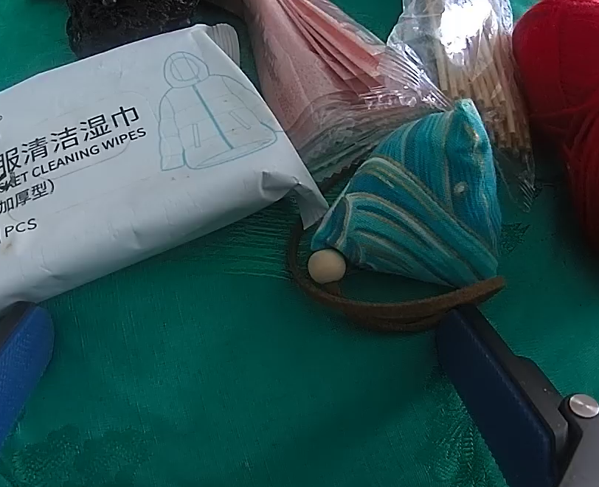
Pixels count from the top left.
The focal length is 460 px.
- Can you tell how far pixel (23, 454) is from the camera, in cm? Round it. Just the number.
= 9
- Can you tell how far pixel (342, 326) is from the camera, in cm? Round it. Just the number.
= 12
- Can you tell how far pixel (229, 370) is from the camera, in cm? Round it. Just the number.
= 11
